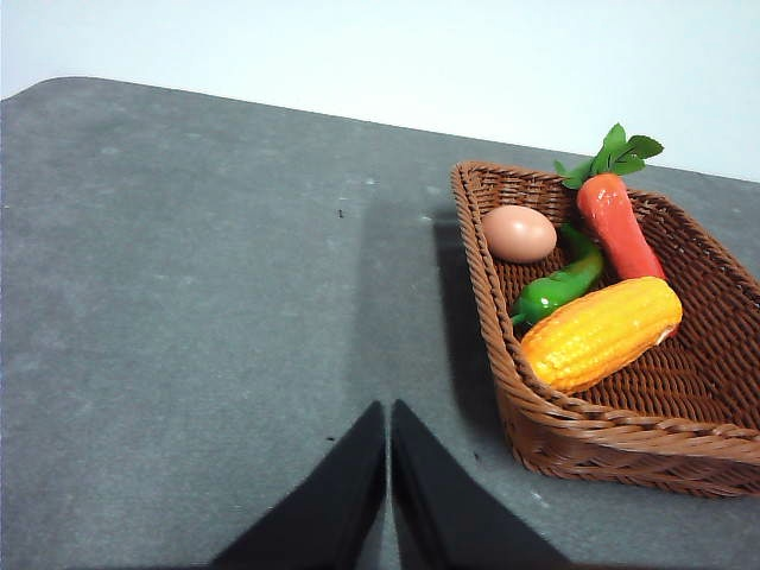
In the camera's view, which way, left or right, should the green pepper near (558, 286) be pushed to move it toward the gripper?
left
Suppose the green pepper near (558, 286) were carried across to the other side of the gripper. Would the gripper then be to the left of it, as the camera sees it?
no
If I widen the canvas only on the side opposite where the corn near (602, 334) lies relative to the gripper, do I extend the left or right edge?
left
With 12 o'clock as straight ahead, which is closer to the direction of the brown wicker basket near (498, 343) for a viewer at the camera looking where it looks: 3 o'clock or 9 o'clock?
3 o'clock
